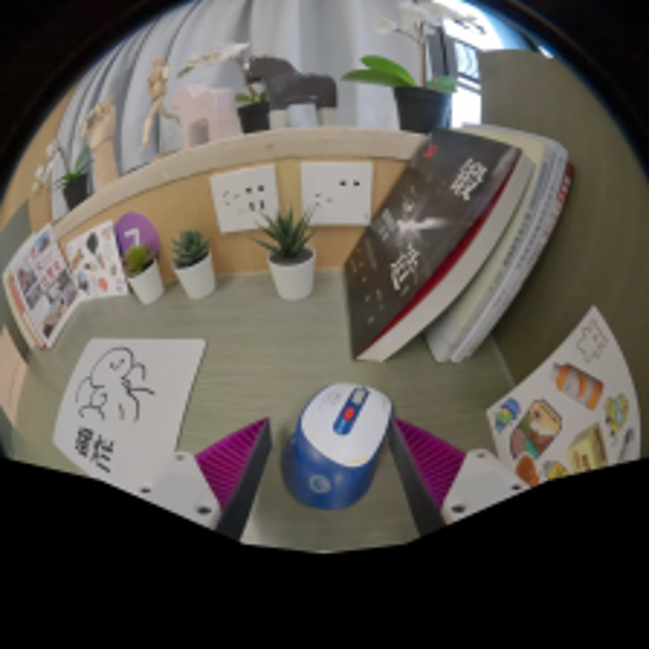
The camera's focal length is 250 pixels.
<question>From the camera's viewpoint, is the point at (522, 398) closer in than the point at (444, 383)? Return JSON.</question>
<answer>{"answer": true}</answer>
<question>Depth of the point at (470, 314) from the viewer, in cm? Return JSON.</question>
<answer>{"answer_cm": 20.3}</answer>
<question>Straight-line distance, the point at (328, 444) to the point at (470, 314), in cm? Return JSON.</question>
<answer>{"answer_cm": 16.5}</answer>
<question>What's the camera depth reading for the point at (328, 444), in cm? Return JSON.</question>
<answer>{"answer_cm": 14.1}</answer>
